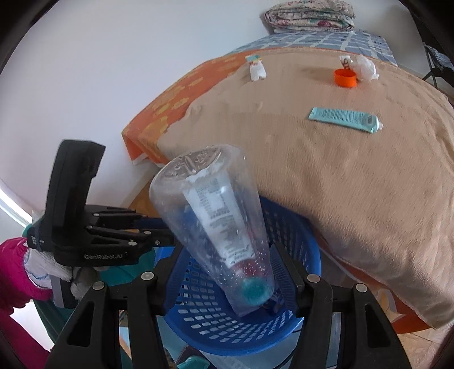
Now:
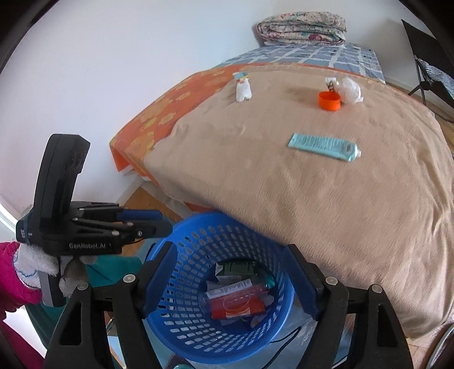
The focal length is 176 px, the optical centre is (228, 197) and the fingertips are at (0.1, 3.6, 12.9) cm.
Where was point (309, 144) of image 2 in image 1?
[330, 116]
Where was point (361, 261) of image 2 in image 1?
[392, 235]
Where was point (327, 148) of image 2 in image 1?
[348, 120]
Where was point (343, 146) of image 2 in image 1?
[364, 118]
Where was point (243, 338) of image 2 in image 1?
[261, 328]
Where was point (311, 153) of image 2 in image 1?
[333, 125]
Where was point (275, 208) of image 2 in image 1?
[299, 179]
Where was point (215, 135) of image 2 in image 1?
[231, 112]
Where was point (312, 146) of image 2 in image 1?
[333, 118]
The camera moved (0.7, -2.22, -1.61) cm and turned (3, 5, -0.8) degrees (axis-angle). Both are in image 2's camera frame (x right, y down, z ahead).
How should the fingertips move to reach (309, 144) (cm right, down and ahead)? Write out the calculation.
In image 1: (330, 116)
Lens distortion: too large to triangulate
Depth: about 22.9 cm
Right of the camera: about 11.9 cm
Down from the camera: about -7.8 cm
Offset = (right, down, depth) - fingertips = (11.9, -7.8, 22.9) - (0.1, 3.6, 12.9) = (11.8, -11.4, 10.0) cm
Between the fingers? no
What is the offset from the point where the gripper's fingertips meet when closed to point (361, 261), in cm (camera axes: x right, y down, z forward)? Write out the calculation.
In image 1: (392, 235)
Lens distortion: too large to triangulate
Depth: about 13.8 cm
Right of the camera: about 14.2 cm
Down from the camera: about 6.8 cm
Offset = (right, down, depth) - fingertips = (14.2, 6.8, 13.8) - (0.1, 3.6, 12.9) = (14.1, 3.2, 0.9) cm
Between the fingers? no
